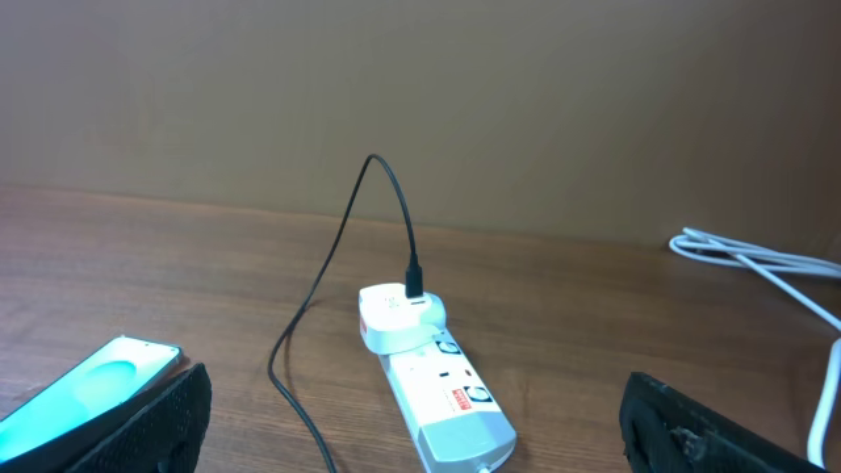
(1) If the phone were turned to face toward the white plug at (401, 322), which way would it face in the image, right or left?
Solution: right
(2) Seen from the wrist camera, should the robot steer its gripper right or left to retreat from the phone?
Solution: right
